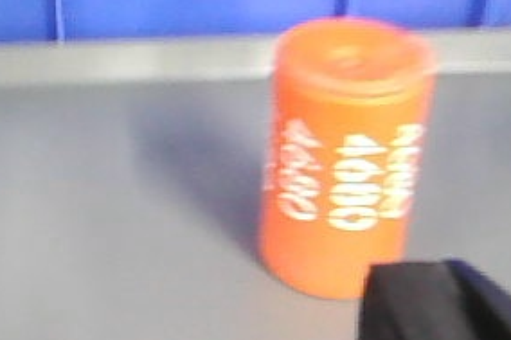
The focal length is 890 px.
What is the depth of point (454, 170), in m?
0.36
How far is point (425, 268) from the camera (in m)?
0.10
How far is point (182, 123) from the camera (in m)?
0.39
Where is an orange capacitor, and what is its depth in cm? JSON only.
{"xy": [353, 76], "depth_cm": 25.4}
